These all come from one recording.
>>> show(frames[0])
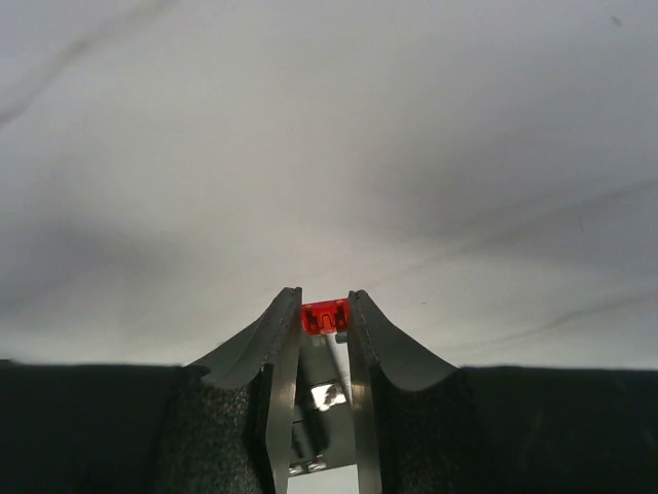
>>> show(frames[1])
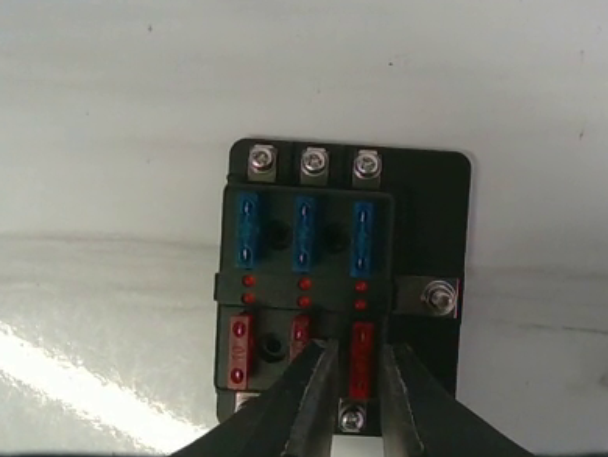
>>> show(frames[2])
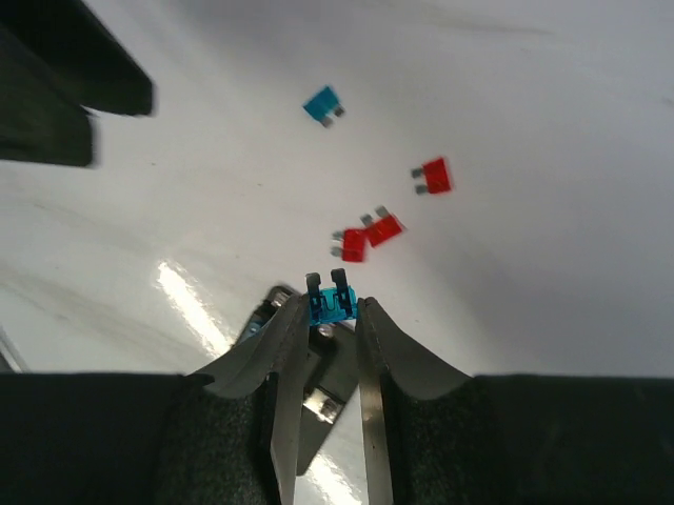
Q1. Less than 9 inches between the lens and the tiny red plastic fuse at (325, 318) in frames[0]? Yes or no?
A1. Yes.

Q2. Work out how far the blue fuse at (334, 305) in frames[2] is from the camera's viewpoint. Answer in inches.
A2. 5.9 inches.

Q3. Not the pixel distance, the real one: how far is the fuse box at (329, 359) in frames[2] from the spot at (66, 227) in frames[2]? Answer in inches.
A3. 7.7 inches.

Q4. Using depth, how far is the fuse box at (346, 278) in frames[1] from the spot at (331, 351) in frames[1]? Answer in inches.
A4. 1.1 inches.

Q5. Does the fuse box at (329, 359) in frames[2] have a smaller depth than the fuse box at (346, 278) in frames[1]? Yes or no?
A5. No.

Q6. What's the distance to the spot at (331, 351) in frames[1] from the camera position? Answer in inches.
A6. 5.5 inches.

